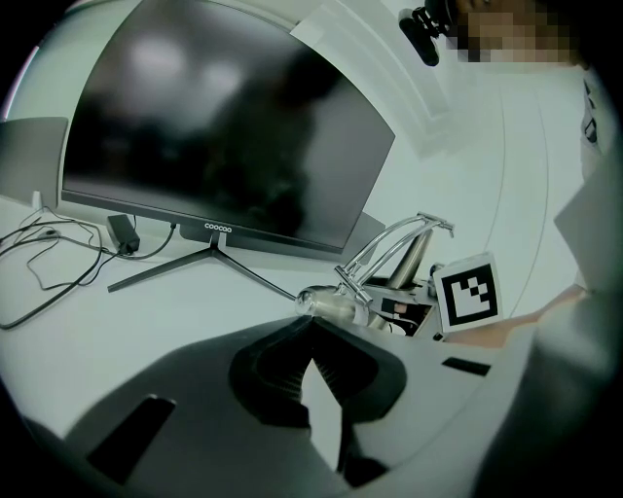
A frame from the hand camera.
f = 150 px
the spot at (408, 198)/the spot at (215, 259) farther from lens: The spot at (408, 198).
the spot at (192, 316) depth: 16 centimetres.
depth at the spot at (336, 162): 27 centimetres.
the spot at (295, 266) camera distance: 44 centimetres.
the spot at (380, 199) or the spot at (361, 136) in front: The spot at (361, 136).
